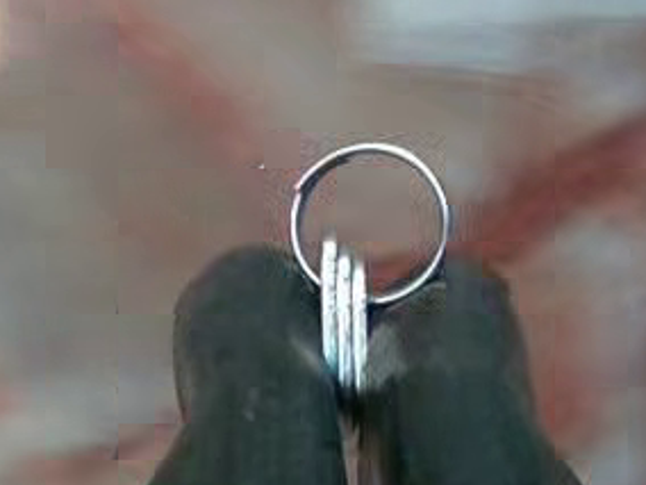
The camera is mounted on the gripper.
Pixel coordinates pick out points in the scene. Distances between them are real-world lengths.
(1) Now find how far the spot at pixel <476, 137> is from the spot at pixel <601, 158>. Reply in plain English.
Solution: The 3D distance between the spot at pixel <601, 158> and the spot at pixel <476, 137> comes to 2.5 cm.
(2) Check whether the spot at pixel <71, 372> lies at a greater depth than the spot at pixel <601, 158>. Reply YES or NO.
Solution: YES
(3) Depth reading at the spot at pixel <178, 165>? Reply in plain English.
Solution: Along the camera's viewing axis, the spot at pixel <178, 165> is 21.8 cm out.
(4) How far is the spot at pixel <194, 342> from the spot at pixel <71, 372>? Reply in plain English.
Solution: The real-world distance between the spot at pixel <194, 342> and the spot at pixel <71, 372> is approximately 17.7 cm.
(5) Which has more distance from the camera: the spot at pixel <35, 315> or the spot at pixel <194, 342>? Reply in plain English.
Solution: Depth comparison of the spot at pixel <194, 342> and the spot at pixel <35, 315>: the farther is the spot at pixel <35, 315>.
(6) What's the distance to the spot at pixel <565, 237> from the camera position? Reply in plain English.
Solution: Relative to the camera, the spot at pixel <565, 237> sits at a depth of 20.0 cm.
